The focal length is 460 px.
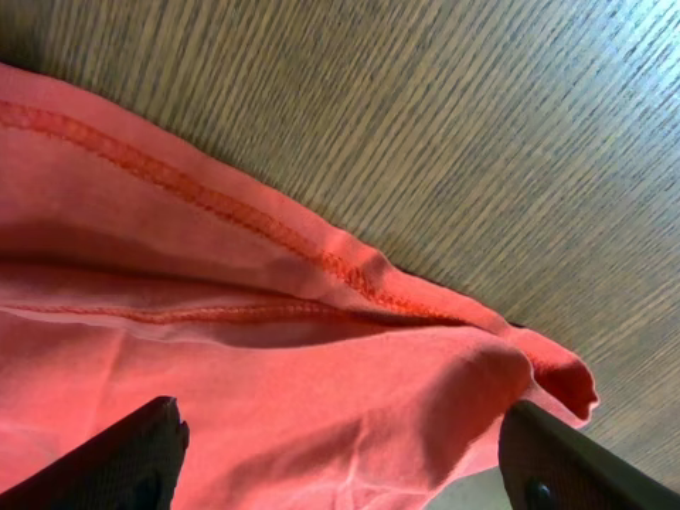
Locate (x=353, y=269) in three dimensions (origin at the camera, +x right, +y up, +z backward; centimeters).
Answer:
(0.4, -0.4, -13.6)

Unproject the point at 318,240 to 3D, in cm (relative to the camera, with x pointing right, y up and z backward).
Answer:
(-0.6, 0.4, -13.0)

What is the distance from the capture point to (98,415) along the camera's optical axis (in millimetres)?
168

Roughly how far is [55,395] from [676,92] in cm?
20.5

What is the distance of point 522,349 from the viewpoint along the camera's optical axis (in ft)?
0.496

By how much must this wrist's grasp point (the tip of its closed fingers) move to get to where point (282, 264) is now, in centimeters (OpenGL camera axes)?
(-1.7, 3.2, -3.9)

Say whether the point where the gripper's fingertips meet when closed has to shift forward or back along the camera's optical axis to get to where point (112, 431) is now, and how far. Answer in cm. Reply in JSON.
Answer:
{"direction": "back", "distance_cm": 1.9}

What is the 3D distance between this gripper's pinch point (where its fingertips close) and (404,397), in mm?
79

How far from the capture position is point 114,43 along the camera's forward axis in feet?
0.331

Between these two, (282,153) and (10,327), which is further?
(10,327)

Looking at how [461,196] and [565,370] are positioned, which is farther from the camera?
[565,370]

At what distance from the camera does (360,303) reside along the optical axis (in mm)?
142

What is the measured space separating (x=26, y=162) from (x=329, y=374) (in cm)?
10.9

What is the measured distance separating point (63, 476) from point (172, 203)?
0.247 ft

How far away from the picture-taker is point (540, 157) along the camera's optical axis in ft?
0.387

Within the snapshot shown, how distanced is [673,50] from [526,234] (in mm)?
54

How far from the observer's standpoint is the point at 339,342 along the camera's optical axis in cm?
14.6

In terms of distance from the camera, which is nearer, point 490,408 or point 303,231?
point 303,231

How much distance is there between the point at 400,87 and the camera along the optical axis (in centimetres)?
10.7

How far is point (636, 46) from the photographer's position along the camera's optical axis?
10.2 centimetres

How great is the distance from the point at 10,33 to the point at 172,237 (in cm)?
5.8

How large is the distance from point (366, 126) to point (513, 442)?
7.7cm

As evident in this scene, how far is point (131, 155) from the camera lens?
0.114 meters

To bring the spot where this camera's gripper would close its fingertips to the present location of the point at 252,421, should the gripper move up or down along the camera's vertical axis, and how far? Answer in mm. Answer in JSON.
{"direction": "down", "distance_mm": 29}

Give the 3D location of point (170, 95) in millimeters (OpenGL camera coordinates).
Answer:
(-40, 37, -108)
